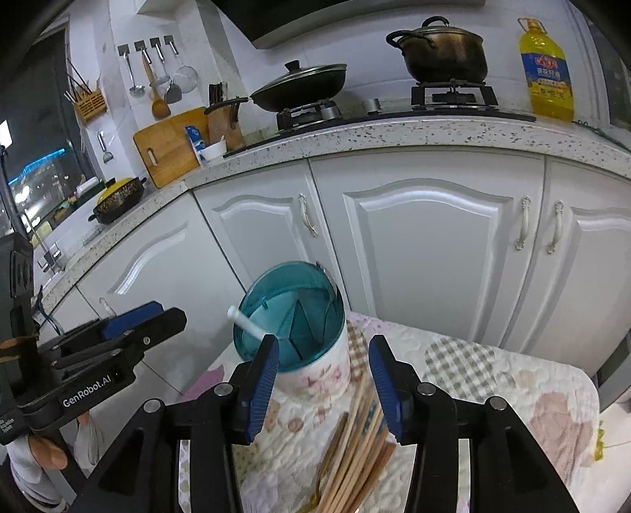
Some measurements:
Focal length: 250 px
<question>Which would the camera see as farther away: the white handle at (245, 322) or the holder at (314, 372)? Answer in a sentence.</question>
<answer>It's the white handle.</answer>
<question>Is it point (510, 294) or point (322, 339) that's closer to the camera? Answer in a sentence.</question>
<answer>Point (322, 339) is closer.</answer>
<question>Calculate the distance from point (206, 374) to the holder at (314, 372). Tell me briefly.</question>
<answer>25.1 cm or so.</answer>
